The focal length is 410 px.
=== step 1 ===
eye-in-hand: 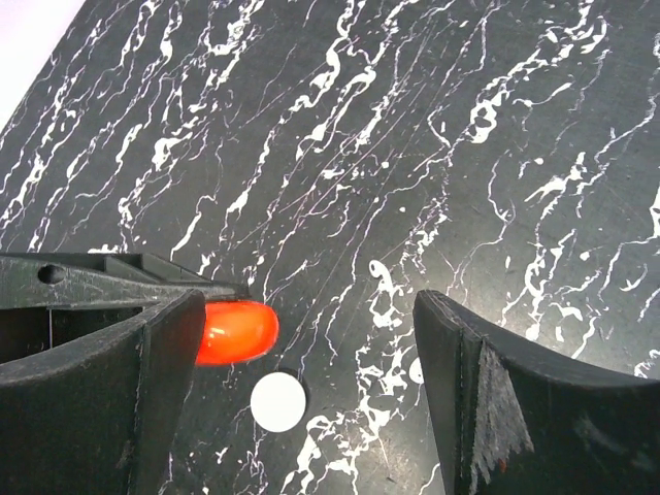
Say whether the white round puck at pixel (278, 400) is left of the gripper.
Yes.
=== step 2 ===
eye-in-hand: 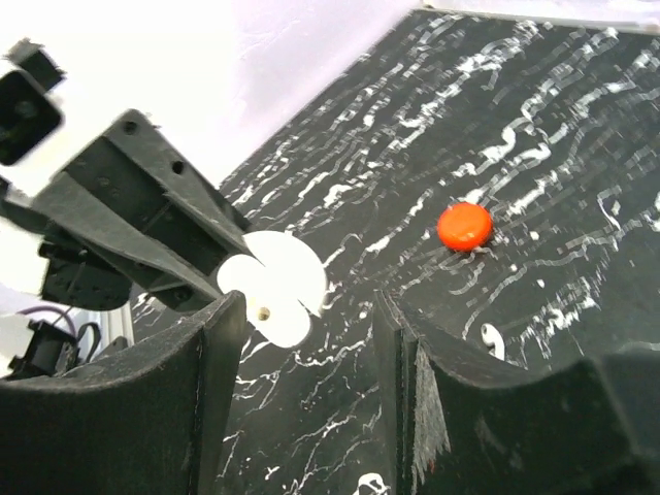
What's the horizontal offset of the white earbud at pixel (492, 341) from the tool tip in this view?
0.136 meters to the right.
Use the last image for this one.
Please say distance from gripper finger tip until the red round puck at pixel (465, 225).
Approx. 0.264 meters.
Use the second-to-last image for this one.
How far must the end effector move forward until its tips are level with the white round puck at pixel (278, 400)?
Approx. 0.044 meters.
